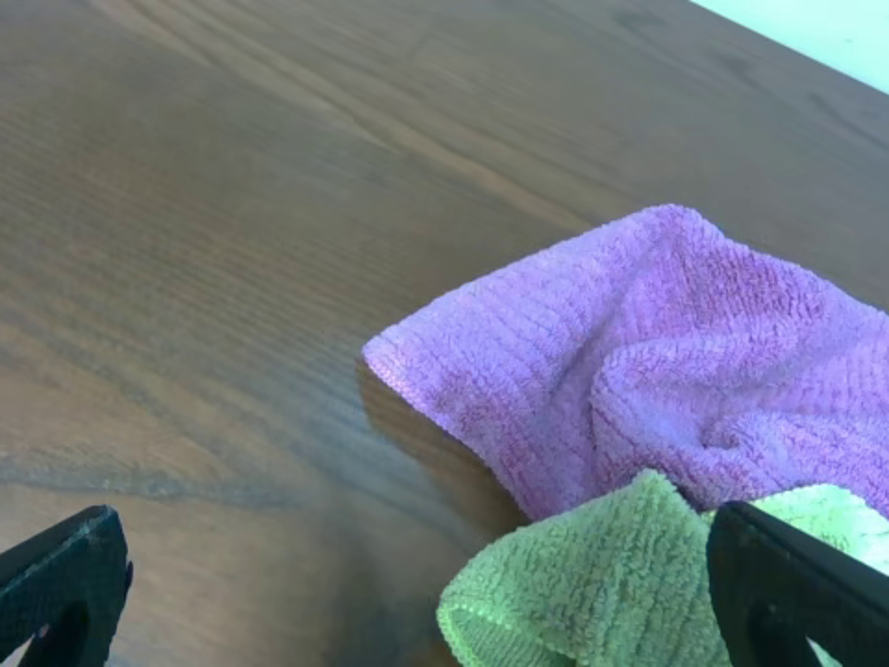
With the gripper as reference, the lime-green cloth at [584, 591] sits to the right.
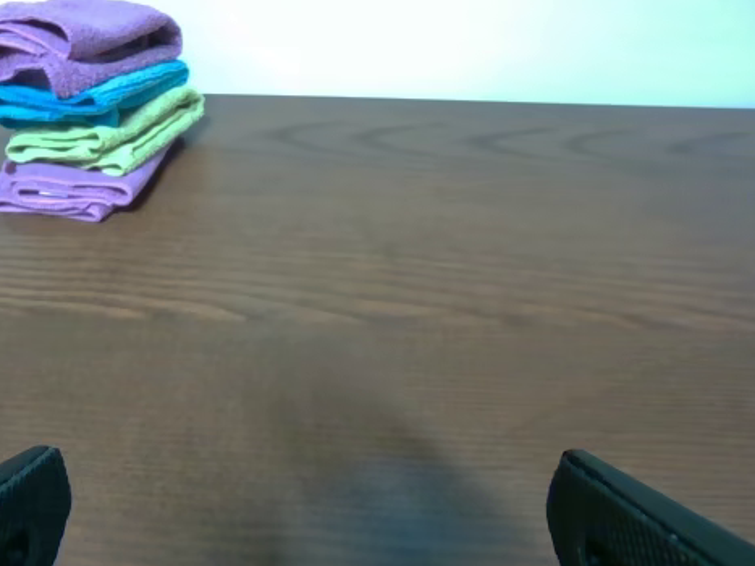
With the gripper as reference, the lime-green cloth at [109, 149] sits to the left.
